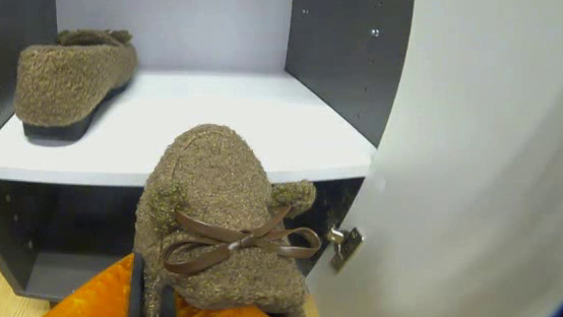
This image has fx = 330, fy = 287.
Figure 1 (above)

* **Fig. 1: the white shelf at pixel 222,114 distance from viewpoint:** 312 millimeters
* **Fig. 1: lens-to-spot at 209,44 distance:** 440 millimeters
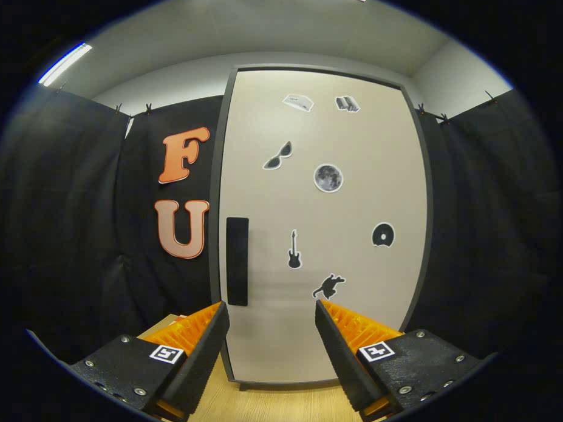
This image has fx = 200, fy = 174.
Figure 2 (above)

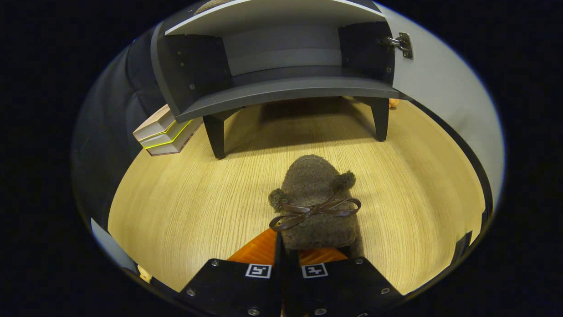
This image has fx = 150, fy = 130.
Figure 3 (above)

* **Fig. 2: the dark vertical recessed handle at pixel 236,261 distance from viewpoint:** 243 millimeters
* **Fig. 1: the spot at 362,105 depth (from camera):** 314 millimeters
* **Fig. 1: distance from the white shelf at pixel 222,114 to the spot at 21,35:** 225 millimeters
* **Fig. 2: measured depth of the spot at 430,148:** 717 millimeters
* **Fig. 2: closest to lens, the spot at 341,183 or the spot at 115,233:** the spot at 341,183
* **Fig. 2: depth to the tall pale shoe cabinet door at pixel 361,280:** 247 millimeters
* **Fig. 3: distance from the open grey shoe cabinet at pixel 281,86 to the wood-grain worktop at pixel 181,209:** 265 millimeters
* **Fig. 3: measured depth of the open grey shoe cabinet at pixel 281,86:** 172 millimeters
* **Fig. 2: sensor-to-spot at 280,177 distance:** 251 millimeters
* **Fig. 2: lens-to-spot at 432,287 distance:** 688 millimeters
